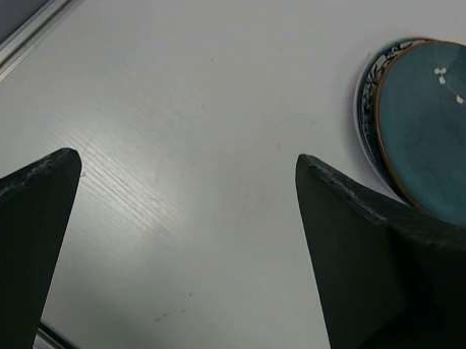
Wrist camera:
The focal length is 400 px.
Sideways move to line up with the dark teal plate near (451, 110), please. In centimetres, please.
To line the gripper up with the dark teal plate near (451, 110), it needs to move 28.5 centimetres to the right.
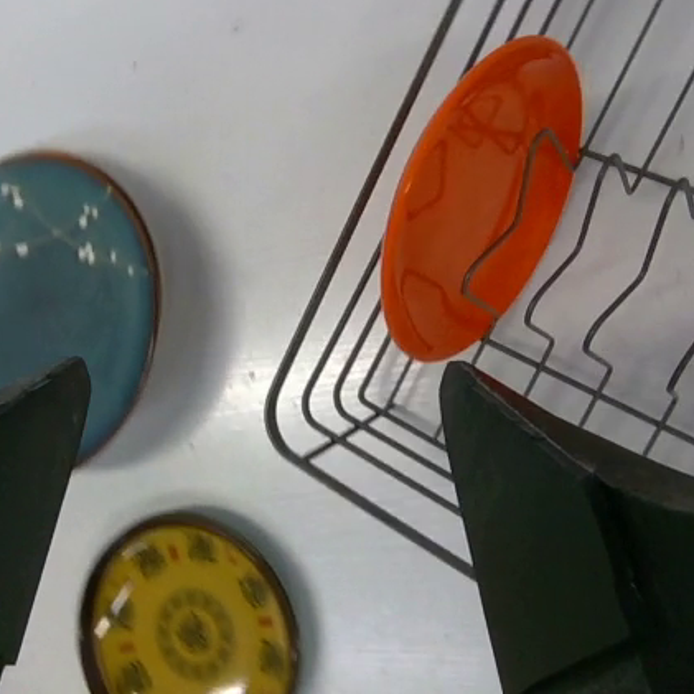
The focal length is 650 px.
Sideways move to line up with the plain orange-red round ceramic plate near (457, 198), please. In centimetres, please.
To line the gripper up with the plain orange-red round ceramic plate near (457, 198), it needs to move 7.5 centimetres to the right.
